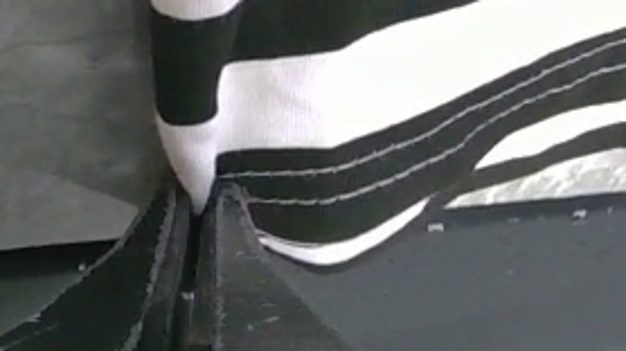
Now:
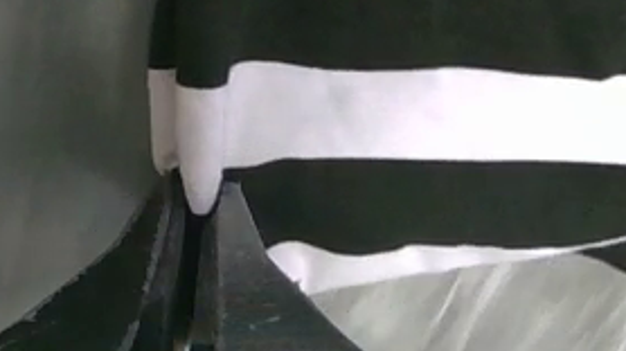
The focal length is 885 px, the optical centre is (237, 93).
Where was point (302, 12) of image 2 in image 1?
moved
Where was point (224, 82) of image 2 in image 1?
moved
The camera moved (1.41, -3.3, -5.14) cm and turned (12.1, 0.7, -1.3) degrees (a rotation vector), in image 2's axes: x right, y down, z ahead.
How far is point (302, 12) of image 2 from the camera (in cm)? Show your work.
In image 1: it moved, so can't triangulate
Estimated depth ≈ 15.5 cm
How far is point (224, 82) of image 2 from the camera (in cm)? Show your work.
In image 1: it moved, so can't triangulate
Estimated depth ≈ 14.8 cm
